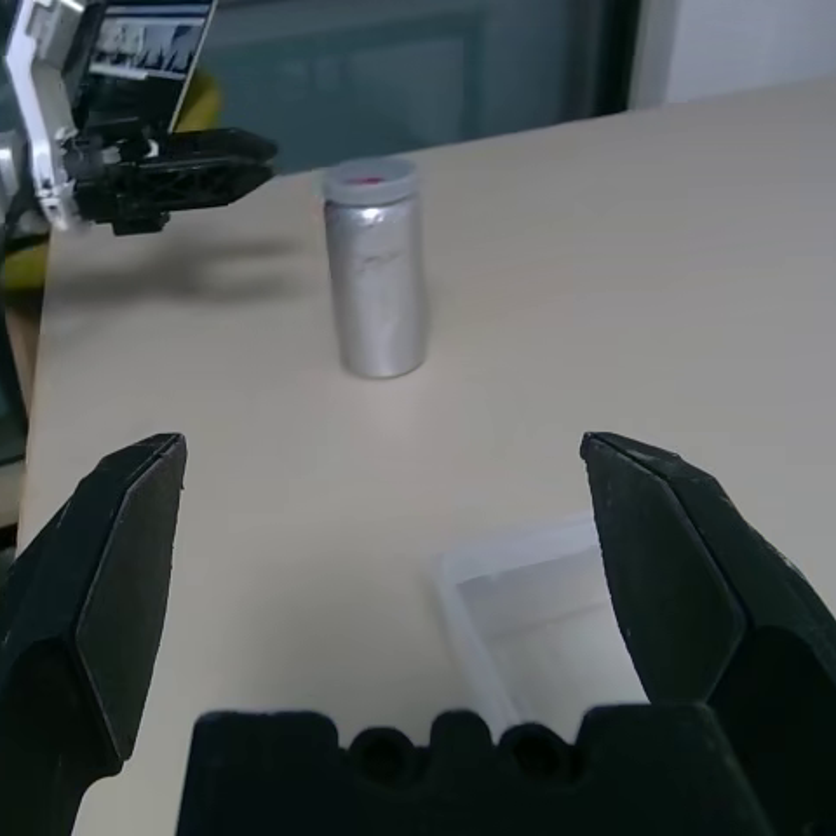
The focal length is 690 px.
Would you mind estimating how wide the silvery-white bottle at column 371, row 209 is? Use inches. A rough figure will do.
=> 2 in
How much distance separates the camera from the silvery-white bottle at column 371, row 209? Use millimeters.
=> 350 mm
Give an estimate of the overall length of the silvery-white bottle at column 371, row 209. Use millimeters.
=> 119 mm
